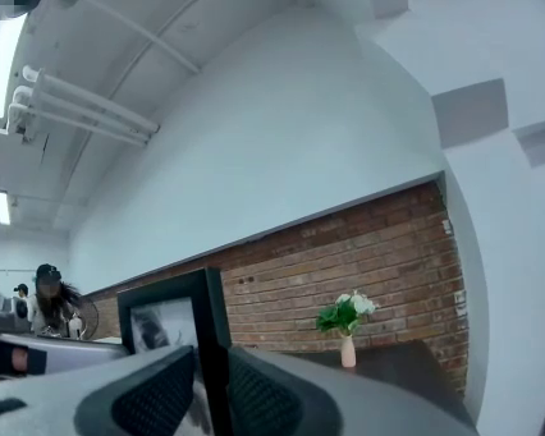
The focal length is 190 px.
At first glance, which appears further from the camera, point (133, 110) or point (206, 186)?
point (133, 110)

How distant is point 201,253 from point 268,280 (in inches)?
17.96

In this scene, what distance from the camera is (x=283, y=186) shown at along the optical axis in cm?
101.7

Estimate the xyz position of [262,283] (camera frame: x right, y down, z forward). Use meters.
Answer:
(-0.045, 0.378, 1.093)

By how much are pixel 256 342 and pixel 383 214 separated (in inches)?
38.36

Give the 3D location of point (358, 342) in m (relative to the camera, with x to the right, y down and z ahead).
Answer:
(0.455, 0.570, 0.834)

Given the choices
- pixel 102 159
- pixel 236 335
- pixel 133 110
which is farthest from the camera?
pixel 102 159

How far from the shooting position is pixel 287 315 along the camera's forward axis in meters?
1.00

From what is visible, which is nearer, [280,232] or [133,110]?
[280,232]

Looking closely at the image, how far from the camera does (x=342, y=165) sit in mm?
924

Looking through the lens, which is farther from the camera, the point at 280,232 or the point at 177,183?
the point at 177,183

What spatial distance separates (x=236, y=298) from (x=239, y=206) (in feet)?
1.90

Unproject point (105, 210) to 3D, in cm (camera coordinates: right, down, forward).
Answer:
(-211.0, -19.0, 190.2)

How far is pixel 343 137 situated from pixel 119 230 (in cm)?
214.0

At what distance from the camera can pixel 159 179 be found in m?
1.47

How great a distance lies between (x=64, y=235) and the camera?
8.328 feet

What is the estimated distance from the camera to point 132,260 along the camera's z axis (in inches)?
57.21

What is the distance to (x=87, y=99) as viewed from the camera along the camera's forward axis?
101.3 centimetres

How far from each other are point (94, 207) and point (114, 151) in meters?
1.04

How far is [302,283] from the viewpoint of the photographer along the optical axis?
1.01 metres

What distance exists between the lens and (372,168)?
0.87 meters

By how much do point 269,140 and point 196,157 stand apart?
0.56 metres

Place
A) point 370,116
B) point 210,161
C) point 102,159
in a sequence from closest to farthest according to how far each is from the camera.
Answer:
point 370,116, point 210,161, point 102,159
